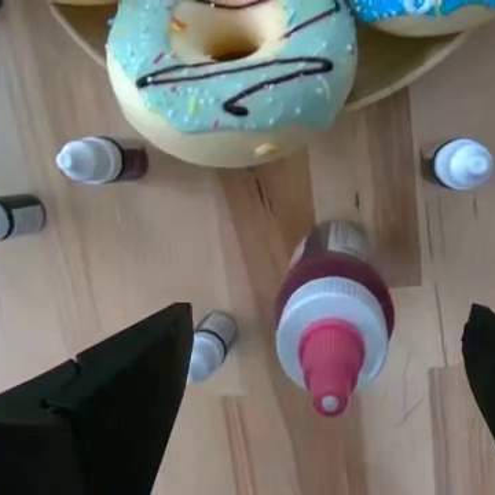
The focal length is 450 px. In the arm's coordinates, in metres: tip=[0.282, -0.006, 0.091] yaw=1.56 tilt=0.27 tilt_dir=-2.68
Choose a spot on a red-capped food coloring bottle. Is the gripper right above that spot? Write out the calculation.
Red-capped food coloring bottle: at (336, 311)
Going straight down, the gripper lands at: (336, 328)
Gap right in the image: about 0.001 m
Gap up in the image: about 0.006 m
Image right, in the arm's axes = (cos(yaw), sin(yaw)) = (cos(1.56), sin(1.56)) = (0.011, 1.000)
Image up, in the arm's axes = (-sin(yaw), cos(yaw)) = (-1.000, 0.011)
Move = gap right * image right + gap up * image up = 0.001 * (0.011, 1.000) + 0.006 * (-1.000, 0.011) = (-0.006, 0.001) m
Target = tip + move = (0.282, -0.006) + (-0.006, 0.001) = (0.276, -0.005) m
Distance to move = sqrt((-0.006)^2 + 0.001^2) = 0.006 m
Lined up (within 0.02 m)? 0.006 < 0.02, so yes
